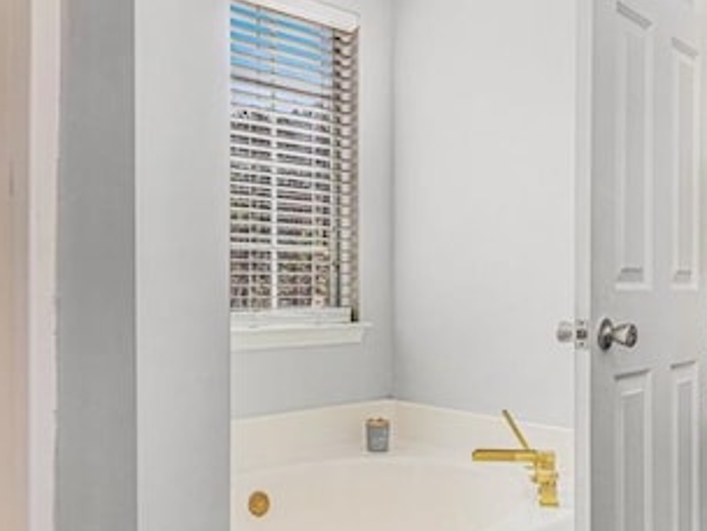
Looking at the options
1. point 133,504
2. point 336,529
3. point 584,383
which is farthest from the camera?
point 336,529

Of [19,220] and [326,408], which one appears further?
[326,408]

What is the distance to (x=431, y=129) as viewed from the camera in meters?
2.81

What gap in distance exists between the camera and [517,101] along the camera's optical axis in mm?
2561

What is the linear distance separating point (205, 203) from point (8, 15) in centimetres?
39

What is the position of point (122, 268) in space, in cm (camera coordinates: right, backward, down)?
(-29, -95, 1)

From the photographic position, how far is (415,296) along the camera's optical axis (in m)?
2.85

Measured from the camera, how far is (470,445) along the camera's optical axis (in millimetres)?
2620

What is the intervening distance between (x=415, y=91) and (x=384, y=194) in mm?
385

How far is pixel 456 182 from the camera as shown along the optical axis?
272 centimetres

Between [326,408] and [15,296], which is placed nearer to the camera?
[15,296]

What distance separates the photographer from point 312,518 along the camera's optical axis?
7.96 ft

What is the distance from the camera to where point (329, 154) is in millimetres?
2775

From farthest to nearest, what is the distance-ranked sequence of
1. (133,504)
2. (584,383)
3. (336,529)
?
(336,529), (584,383), (133,504)

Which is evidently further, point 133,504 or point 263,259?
point 263,259

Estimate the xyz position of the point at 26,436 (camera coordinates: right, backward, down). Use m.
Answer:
(-0.42, -0.97, 0.22)

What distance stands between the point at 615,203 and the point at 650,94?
33 centimetres

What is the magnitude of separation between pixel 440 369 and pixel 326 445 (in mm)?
486

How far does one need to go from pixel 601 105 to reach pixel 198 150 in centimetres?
90

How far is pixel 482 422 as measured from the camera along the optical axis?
8.49 ft

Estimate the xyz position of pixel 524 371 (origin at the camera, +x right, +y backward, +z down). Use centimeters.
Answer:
(55, -250, 34)

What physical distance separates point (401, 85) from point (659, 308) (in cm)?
146

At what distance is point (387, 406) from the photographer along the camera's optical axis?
2839 mm
